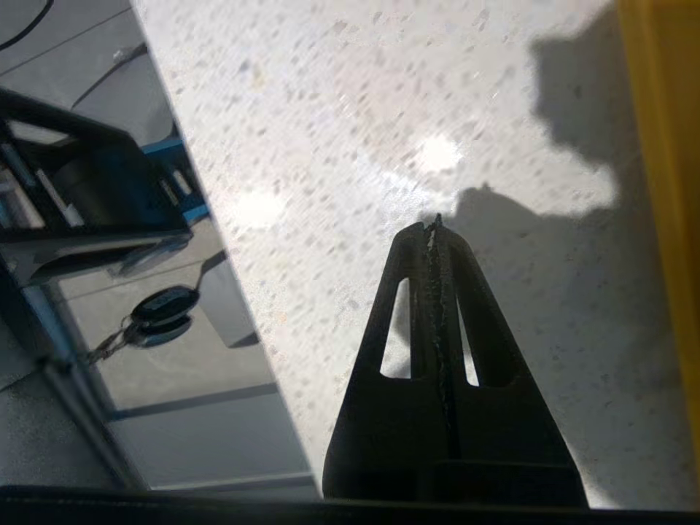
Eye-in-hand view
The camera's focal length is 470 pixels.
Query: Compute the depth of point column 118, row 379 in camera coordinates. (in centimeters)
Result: 141.5 cm
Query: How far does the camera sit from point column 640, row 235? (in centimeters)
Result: 15.5 cm
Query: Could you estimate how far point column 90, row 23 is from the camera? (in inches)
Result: 46.3 in
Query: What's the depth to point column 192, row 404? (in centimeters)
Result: 130.3 cm
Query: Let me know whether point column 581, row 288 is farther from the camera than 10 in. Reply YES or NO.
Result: NO
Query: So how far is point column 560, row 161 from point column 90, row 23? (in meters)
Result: 1.348 m
